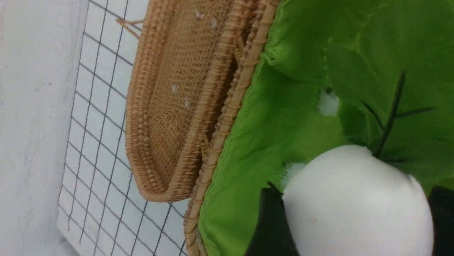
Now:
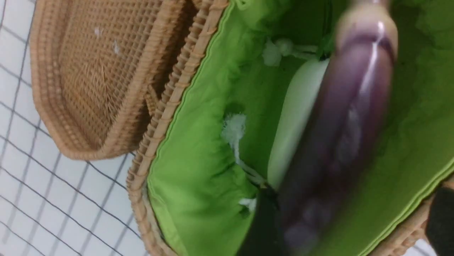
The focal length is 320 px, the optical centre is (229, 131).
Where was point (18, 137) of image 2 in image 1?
[118, 179]
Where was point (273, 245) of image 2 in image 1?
on the gripper
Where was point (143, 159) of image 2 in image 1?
[194, 203]
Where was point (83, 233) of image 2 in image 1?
out of view
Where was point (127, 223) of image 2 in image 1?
out of view
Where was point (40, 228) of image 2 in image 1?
out of view
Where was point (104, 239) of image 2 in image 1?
out of view
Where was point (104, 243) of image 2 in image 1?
out of view
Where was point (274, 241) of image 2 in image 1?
on the gripper
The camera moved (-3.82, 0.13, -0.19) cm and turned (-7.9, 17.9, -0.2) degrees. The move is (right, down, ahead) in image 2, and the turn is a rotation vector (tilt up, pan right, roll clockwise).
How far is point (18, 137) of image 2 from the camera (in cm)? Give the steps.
Match in image 1: (118, 179)
Lens distortion: small
With the camera's turn undone = (118, 179) rotated by (7.9, -17.9, 0.2) degrees = (-10, 138)
Parallax in x = -10 - 18 = -28 px
Pixels from centre = -10 - 229 = -239 px
Depth = (focal length * move right - pixels from centre * move ahead) / parallax = (320 * (-3.82) - (-239) * (-0.19)) / (-28) = (-1222.4 - 45.41) / (-28) = -1267.81 / (-28) = 45.3 cm
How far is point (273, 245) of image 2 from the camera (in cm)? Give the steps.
Match in image 1: it moves with the camera, so can't triangulate
Estimated depth ~ 8.3 cm
